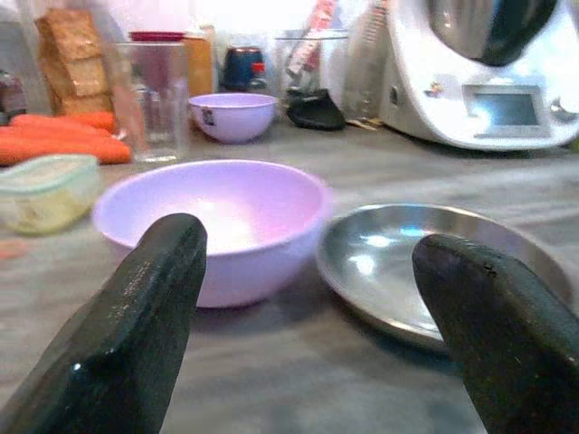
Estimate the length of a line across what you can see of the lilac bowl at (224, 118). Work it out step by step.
True span ≈ 12.0 cm
Edge pixels: (194, 118), (273, 118)
Span in pixels = 273 − 194 = 79 px
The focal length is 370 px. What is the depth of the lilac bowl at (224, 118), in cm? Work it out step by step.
Depth = focal length × true span ÷ span in pixels = 370 × 12.0 ÷ 79 = 56.2 cm
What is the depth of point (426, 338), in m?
0.175
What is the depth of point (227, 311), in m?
0.225
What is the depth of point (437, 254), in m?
0.093
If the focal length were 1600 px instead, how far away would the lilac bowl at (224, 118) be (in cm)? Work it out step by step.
Depth = focal length × true span ÷ span in pixels = 1600 × 12.0 ÷ 79 = 243.0 cm
